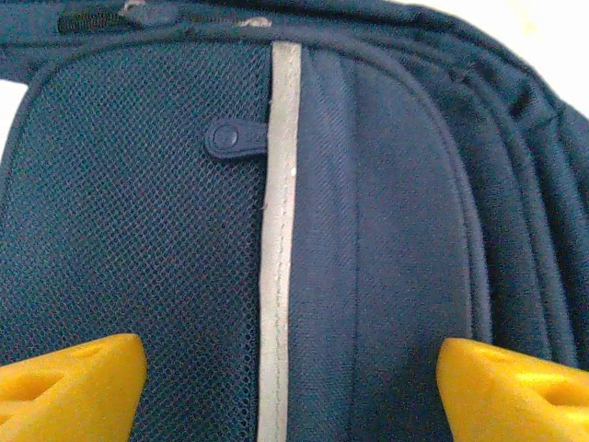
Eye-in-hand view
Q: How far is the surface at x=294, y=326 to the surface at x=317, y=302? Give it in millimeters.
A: 9 millimeters.
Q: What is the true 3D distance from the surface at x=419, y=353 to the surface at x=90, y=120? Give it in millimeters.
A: 132 millimeters.
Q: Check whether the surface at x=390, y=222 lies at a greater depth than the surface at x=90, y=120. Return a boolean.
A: False
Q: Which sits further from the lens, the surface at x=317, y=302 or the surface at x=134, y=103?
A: The surface at x=134, y=103.
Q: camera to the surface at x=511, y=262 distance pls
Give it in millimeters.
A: 106 millimeters.
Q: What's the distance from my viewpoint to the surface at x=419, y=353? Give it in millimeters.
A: 100 millimeters.
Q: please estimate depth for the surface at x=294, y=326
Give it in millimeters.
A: 97 millimeters.
